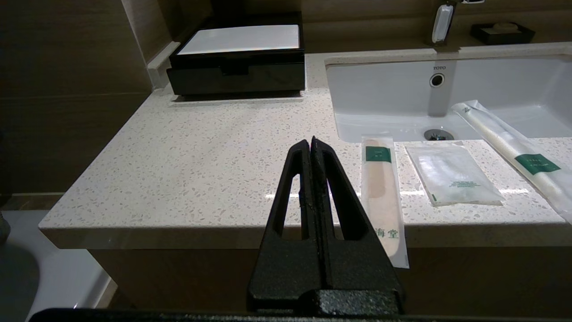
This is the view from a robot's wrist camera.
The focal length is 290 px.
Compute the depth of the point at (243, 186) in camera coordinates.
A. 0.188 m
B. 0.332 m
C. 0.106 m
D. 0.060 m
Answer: B. 0.332 m
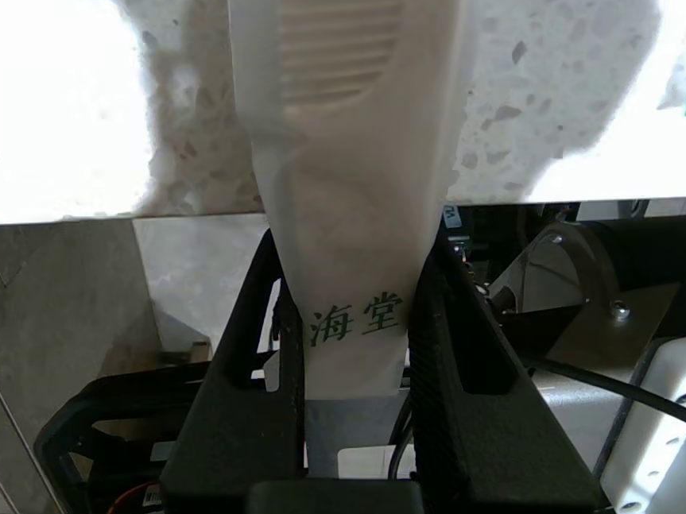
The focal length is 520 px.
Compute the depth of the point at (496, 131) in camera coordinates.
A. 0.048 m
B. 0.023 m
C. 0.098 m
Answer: C. 0.098 m
